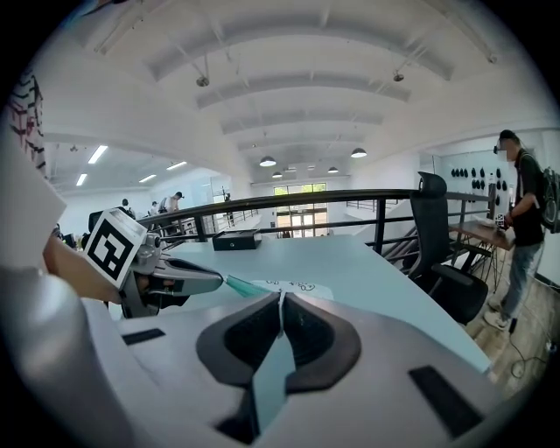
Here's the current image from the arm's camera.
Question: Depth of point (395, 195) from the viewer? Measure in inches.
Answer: It's roughly 31.5 inches from the lens.

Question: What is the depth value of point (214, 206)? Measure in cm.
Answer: 90.8 centimeters or so.

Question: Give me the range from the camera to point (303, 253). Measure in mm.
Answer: Roughly 599 millimeters.

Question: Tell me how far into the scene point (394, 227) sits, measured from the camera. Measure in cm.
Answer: It's roughly 221.1 centimeters from the lens.

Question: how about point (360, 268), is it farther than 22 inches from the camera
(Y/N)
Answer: N

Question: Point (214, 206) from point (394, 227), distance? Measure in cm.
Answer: 308.6 centimeters or so.

